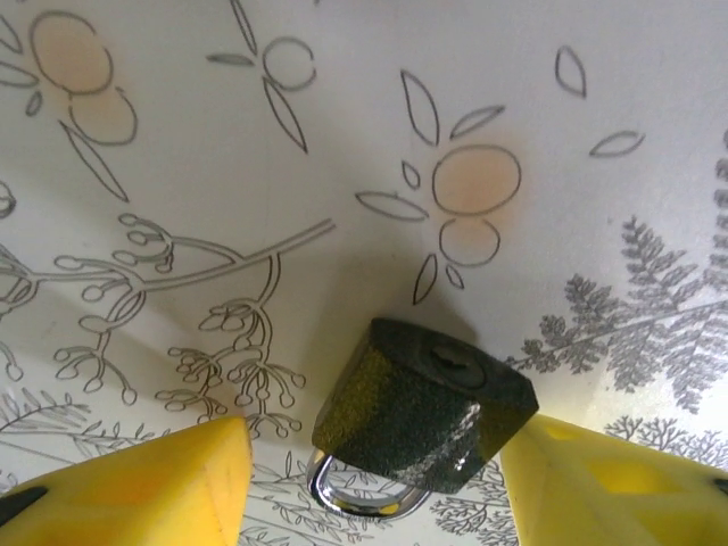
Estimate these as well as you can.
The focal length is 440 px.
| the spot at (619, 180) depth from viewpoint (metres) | 0.063 |
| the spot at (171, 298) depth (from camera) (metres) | 0.079 |
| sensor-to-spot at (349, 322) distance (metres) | 0.080 |
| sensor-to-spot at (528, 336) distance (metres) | 0.079 |
